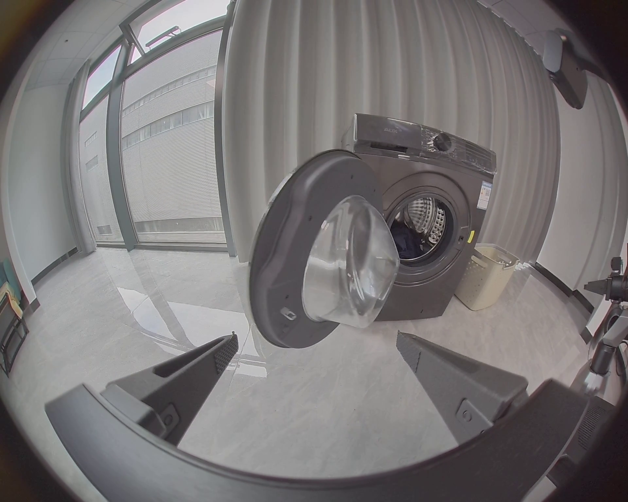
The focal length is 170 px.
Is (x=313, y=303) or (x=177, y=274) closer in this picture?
(x=313, y=303)

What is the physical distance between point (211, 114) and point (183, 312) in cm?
133.7

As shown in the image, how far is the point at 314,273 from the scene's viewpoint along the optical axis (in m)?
0.265

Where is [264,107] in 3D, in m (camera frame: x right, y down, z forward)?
(-0.282, -0.822, 0.773)

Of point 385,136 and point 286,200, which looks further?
point 385,136

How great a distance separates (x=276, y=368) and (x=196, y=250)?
4.589 ft

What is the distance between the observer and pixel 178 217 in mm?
1323

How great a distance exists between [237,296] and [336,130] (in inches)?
43.69

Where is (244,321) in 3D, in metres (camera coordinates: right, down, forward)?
(-0.338, 0.352, 0.763)

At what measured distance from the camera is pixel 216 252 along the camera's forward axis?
4.623ft

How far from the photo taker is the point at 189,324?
2.286ft

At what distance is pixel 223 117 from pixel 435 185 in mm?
1172

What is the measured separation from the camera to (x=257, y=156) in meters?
0.918

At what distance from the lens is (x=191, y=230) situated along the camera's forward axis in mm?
1407

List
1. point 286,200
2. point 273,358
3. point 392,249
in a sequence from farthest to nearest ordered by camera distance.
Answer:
1. point 273,358
2. point 392,249
3. point 286,200

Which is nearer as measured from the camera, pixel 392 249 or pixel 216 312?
pixel 392 249

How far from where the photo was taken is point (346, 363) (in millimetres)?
586

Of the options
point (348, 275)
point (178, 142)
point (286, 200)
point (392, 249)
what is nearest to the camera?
point (286, 200)

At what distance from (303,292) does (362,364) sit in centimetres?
53.1

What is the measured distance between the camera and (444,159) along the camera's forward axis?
0.429 meters

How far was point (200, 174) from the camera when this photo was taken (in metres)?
1.139

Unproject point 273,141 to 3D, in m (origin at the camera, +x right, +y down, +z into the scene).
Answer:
(-0.236, -0.651, 0.892)

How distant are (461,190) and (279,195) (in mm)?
655
